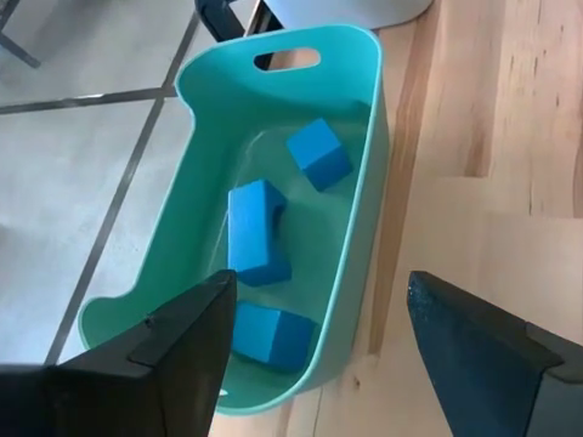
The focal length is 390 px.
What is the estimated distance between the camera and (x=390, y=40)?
29.8 cm

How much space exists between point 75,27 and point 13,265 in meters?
1.708

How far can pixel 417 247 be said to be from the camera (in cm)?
22.6

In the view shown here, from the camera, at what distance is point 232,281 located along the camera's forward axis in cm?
9.8

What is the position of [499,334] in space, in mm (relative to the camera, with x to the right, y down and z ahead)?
(37, 21, 70)

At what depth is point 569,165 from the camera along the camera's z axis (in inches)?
8.19

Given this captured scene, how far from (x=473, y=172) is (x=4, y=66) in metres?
3.638

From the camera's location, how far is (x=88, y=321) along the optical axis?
21.1 cm

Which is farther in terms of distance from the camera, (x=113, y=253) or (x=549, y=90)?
(x=113, y=253)

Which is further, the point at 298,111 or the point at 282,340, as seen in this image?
the point at 298,111

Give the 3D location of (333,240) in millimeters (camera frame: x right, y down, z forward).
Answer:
(26, 14, 248)

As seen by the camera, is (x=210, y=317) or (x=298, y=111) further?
(x=298, y=111)

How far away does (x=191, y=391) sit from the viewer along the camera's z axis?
0.070 m

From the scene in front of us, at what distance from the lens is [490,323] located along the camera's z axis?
0.074 meters

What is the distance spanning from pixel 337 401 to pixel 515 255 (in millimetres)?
122

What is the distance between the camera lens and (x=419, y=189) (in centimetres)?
24.0

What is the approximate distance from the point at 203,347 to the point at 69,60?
2969 mm
